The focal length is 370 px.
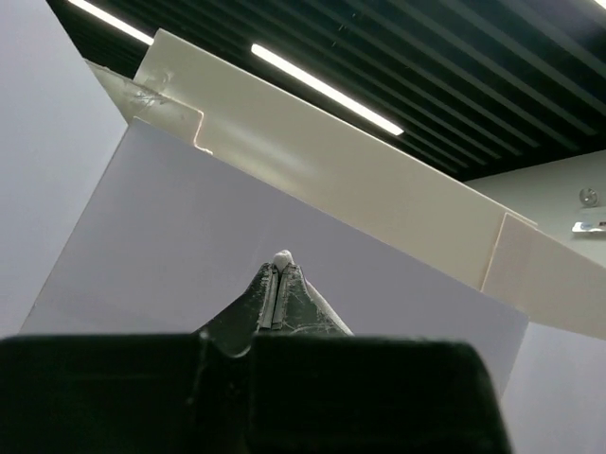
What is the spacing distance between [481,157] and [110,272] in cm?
376.1

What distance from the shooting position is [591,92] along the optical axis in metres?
2.51

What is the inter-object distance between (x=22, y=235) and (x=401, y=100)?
11.566 ft

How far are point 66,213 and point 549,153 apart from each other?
11.985 ft

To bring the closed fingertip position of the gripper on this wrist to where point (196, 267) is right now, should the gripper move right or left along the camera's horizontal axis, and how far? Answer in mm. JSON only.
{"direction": "left", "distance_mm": 180}

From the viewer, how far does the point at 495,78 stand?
2.88 metres

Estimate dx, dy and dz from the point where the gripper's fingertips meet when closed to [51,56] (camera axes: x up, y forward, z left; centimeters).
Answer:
(20.8, 25.2, 26.2)

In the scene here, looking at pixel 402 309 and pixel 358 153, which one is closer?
pixel 402 309

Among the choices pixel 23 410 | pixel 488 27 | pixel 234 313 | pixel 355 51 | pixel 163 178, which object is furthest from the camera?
pixel 355 51

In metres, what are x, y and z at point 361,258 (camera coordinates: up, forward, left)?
(-0.054, 0.717, -0.126)

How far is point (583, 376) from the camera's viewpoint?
75.2 cm

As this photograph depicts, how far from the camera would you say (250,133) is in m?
0.88

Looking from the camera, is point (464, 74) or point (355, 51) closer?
point (464, 74)

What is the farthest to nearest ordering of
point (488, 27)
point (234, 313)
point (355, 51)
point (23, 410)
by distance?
point (355, 51) > point (488, 27) > point (234, 313) > point (23, 410)

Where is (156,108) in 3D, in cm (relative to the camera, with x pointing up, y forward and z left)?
(27.5, 83.2, 31.3)

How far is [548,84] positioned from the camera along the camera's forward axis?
2.69 meters

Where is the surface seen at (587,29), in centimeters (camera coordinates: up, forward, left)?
(118.9, 218.3, -172.6)

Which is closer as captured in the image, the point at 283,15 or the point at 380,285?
the point at 380,285

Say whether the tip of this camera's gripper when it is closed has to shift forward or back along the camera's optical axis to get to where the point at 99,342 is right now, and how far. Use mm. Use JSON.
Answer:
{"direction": "back", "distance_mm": 115}

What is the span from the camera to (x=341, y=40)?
3.21m

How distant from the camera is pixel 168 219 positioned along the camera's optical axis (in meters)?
0.69

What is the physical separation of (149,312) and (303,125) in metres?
0.53

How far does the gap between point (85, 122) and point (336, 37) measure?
3131mm

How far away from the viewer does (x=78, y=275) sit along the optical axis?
674 mm

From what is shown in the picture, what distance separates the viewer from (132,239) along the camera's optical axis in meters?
0.68

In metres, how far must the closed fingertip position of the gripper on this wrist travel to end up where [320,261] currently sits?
0.56

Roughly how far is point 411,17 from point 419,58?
1.170 ft
